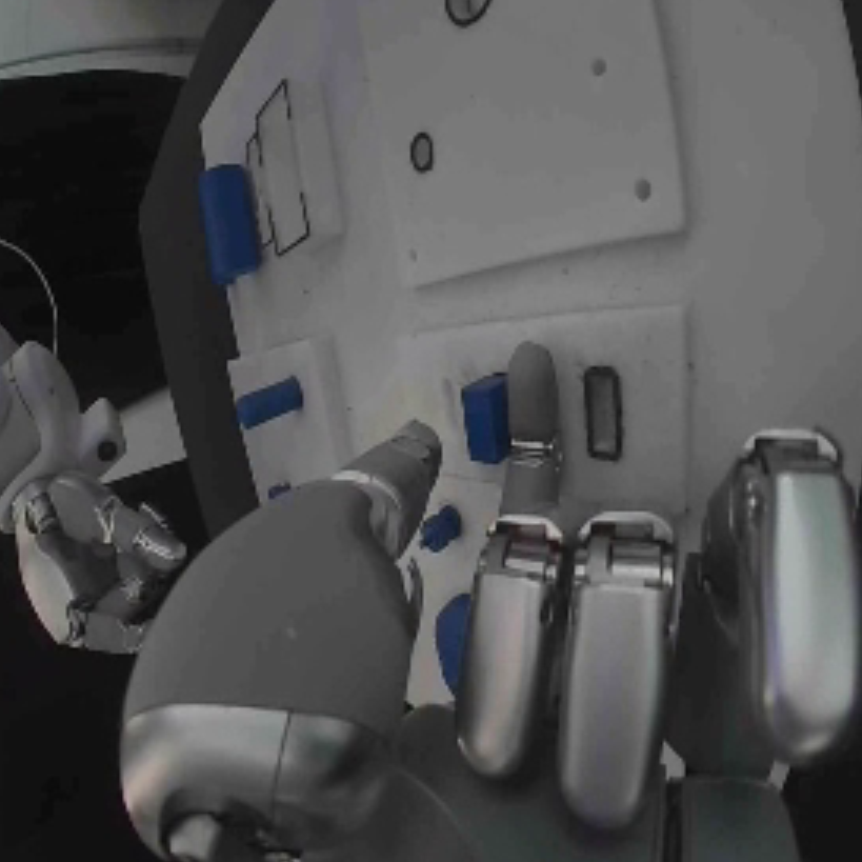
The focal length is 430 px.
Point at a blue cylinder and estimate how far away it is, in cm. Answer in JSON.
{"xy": [228, 222], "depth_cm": 23.6}
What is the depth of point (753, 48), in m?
0.07
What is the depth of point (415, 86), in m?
0.13
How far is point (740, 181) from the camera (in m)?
0.08
